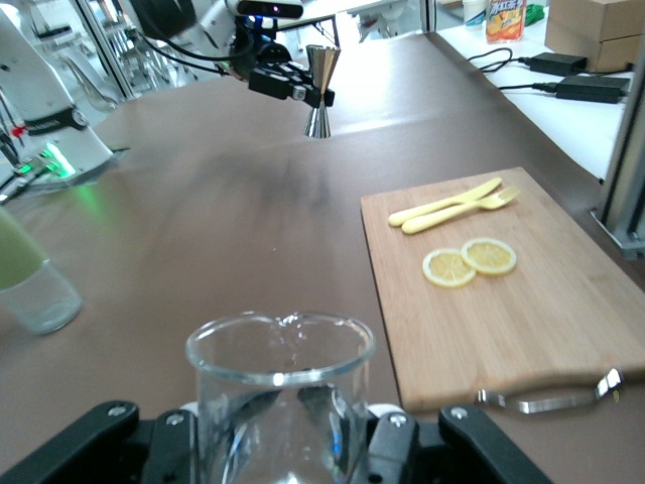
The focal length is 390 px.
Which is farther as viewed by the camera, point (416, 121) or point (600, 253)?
point (416, 121)

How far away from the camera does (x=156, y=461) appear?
9.3 cm

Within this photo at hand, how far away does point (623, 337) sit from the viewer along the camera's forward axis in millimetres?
328

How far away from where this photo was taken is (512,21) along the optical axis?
1075mm

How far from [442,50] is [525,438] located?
112.5 cm

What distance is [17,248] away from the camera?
0.461m

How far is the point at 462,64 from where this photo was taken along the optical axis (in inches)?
40.05

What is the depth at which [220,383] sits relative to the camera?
11.3cm

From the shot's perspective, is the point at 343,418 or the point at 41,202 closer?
the point at 343,418

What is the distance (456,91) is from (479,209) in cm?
49.7

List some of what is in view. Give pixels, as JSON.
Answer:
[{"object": "clear glass beaker", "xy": [279, 388]}]

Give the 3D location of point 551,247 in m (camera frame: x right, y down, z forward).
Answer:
(0.248, 0.004, 0.424)

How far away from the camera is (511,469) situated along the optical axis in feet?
0.307

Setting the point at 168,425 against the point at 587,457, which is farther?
the point at 587,457

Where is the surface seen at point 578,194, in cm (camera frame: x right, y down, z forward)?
(33.4, -6.5, 50.8)

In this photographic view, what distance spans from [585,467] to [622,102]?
0.681 metres

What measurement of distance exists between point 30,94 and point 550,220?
100.2 centimetres

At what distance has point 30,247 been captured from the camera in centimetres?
47.7
